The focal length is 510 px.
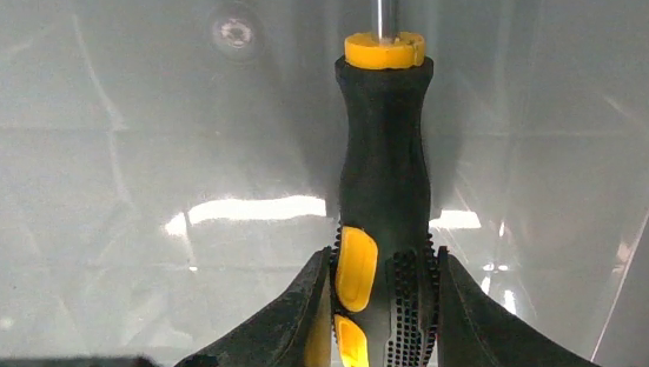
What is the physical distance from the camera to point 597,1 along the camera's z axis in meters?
0.119

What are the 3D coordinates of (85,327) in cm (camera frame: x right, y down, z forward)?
(-8.7, 5.3, 19.7)

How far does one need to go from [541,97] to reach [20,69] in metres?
0.138

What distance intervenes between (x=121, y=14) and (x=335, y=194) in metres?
0.073

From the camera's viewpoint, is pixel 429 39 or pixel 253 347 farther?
pixel 429 39

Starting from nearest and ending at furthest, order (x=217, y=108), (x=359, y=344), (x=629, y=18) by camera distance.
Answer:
(x=359, y=344) → (x=629, y=18) → (x=217, y=108)

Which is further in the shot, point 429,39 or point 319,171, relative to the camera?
point 319,171

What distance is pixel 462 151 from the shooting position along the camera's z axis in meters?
0.145

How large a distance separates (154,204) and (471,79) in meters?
0.102

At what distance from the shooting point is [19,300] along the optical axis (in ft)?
0.630

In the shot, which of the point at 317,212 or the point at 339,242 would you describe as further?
the point at 317,212

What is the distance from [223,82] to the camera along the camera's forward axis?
141 mm

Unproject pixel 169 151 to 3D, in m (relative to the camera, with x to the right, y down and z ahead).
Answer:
(-0.044, -0.009, 0.153)

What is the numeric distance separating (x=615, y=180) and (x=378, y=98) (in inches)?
3.48

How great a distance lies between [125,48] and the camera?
138mm

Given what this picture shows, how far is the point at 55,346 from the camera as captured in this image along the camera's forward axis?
0.205 metres

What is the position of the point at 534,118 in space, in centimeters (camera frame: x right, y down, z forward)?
(5.9, -1.8, 13.7)

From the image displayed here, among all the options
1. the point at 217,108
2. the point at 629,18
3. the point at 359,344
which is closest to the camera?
the point at 359,344

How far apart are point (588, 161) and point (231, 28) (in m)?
0.107

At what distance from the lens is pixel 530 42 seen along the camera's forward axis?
127mm

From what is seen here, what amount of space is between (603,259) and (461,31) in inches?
3.73

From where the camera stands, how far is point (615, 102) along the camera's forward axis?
13.2 centimetres

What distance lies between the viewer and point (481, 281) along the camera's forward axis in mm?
171
